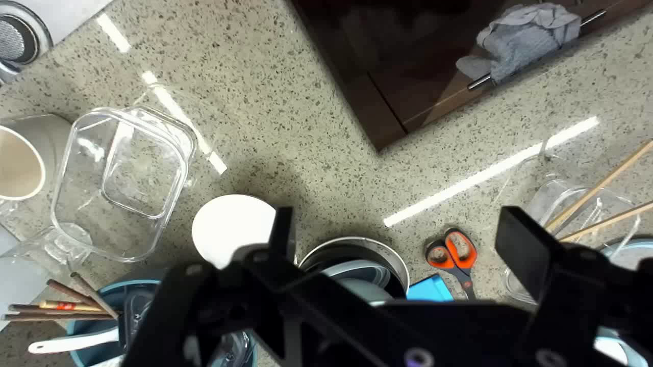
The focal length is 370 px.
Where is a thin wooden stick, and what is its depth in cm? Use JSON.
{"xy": [75, 276], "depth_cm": 49.6}
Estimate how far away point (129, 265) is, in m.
0.59
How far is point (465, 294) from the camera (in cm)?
61.5
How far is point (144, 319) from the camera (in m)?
0.09
